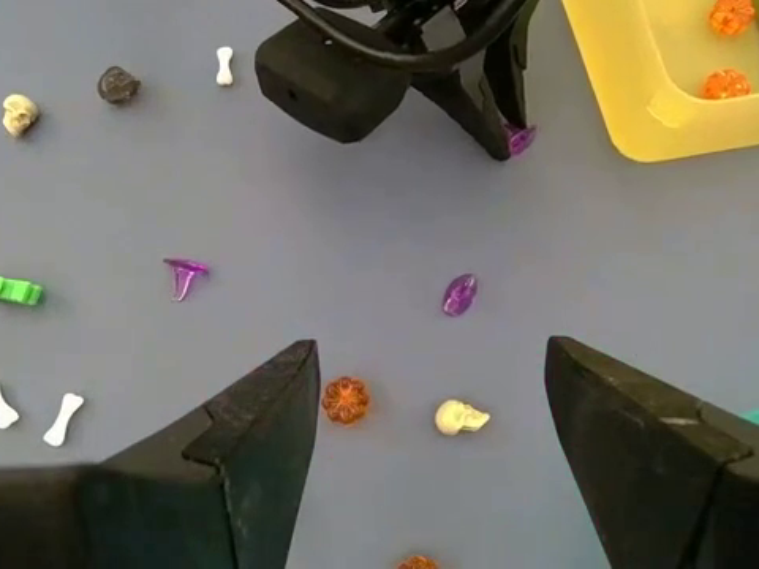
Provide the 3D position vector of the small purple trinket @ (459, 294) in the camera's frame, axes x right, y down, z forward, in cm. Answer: [4.0, 0.6, 26.7]
